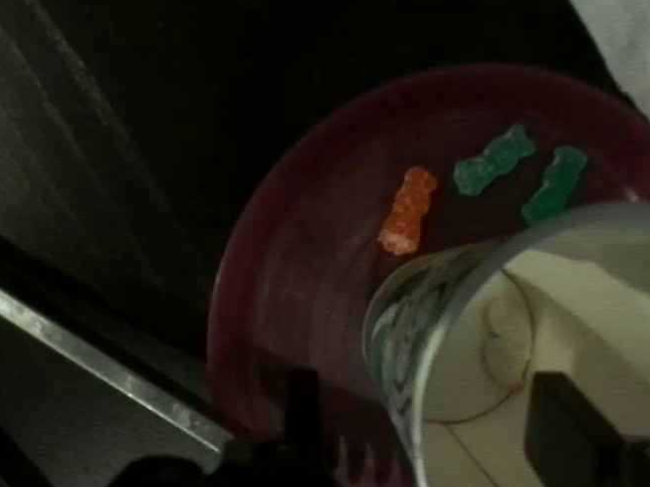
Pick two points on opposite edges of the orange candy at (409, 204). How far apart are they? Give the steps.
Actual size ≈ 3.1 cm
Opposite edges: (394, 254), (421, 168)
Size in pixels = √((421 − 394)² + (254 − 168)²) = 90 px
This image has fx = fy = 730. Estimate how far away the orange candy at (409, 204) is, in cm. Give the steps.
Distance = focal length × actual size ÷ size in pixels = 730 × 3.1 ÷ 90 = 25.1 cm
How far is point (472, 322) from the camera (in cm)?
26.0
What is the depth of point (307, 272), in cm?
25.5
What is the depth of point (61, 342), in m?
0.219
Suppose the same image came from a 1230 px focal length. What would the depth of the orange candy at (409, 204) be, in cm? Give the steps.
Distance = focal length × actual size ÷ size in pixels = 1230 × 3.1 ÷ 90 = 42.4 cm
